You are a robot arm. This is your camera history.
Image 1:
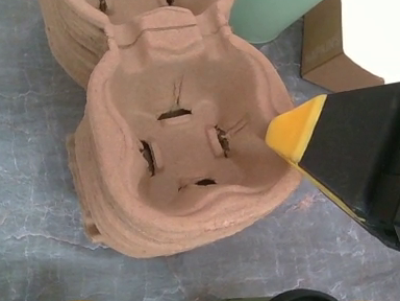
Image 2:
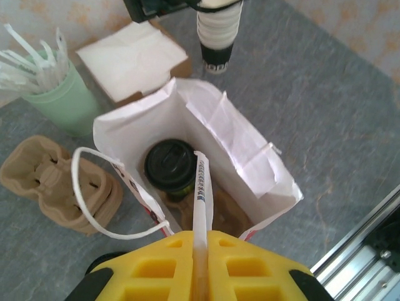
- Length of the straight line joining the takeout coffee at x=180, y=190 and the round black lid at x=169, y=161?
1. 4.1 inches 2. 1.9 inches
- 2.
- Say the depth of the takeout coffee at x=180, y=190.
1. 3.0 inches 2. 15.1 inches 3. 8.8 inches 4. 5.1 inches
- 2.
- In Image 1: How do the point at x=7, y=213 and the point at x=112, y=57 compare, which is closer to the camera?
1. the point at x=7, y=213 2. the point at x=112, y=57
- 2.
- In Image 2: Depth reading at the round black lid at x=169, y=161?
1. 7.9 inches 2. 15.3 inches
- 2.
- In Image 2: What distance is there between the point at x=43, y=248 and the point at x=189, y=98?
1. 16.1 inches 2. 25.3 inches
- 1.
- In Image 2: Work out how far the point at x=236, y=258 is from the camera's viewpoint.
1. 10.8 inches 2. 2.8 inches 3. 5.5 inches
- 2.
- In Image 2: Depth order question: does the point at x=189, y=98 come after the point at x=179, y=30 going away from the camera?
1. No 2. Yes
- 1.
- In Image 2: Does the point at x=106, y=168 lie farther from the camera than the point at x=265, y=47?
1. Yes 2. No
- 2.
